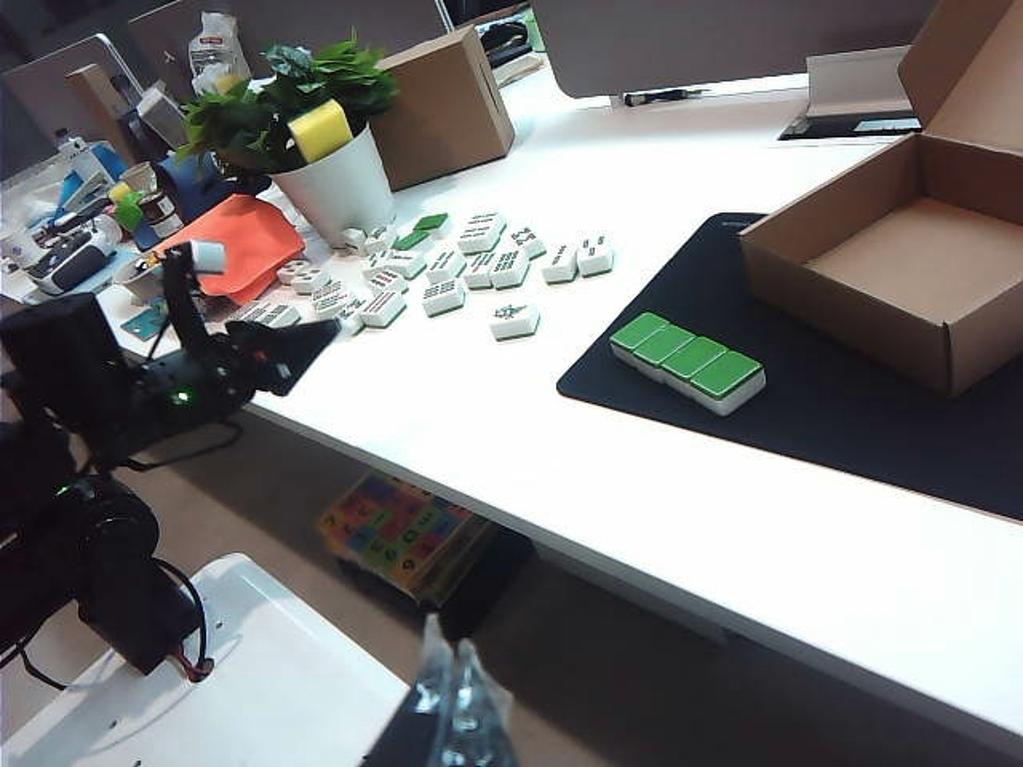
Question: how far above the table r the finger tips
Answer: About 30 cm

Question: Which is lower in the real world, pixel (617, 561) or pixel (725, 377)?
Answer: Pixel (617, 561)

